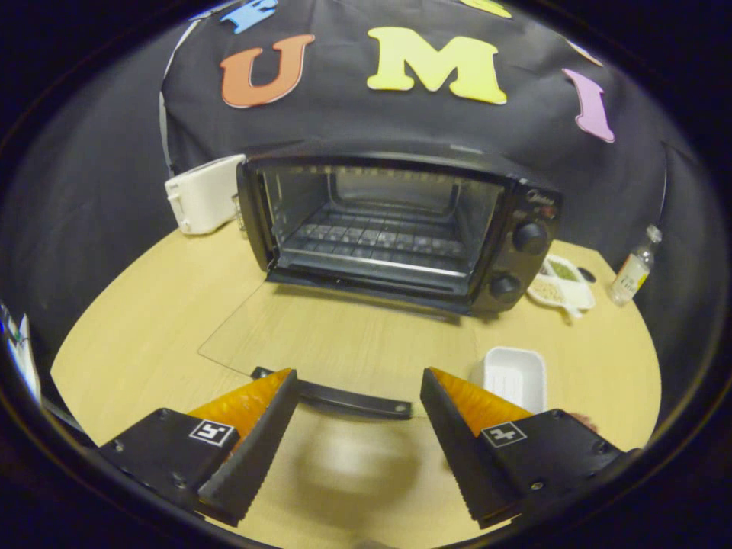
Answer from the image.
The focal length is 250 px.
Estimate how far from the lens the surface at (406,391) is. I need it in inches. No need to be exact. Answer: From the lens, the surface at (406,391) is about 8in away.
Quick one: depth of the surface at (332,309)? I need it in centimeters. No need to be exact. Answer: The distance between the lens and the surface at (332,309) is 31cm.
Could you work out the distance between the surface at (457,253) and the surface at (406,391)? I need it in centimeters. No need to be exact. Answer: The distance separating the surface at (457,253) and the surface at (406,391) is roughly 23cm.
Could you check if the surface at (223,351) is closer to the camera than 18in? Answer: yes
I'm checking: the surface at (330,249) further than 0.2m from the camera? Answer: yes
